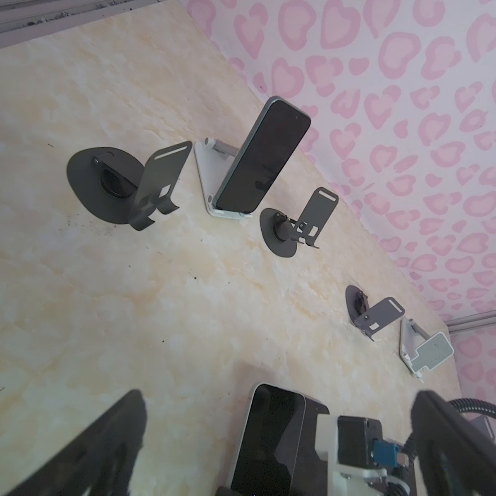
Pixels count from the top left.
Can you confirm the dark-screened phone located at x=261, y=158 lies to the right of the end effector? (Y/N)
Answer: N
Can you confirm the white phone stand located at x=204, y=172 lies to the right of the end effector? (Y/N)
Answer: N
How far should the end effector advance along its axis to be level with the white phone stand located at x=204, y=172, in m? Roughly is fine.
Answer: about 0.32m
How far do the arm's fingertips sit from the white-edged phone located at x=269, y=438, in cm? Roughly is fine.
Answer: about 26cm
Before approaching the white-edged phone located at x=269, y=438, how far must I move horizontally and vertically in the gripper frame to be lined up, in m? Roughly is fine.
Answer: 0.01m left, 0.23m down
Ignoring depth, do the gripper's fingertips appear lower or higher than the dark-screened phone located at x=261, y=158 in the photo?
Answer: lower
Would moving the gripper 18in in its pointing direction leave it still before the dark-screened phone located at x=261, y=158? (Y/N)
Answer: N
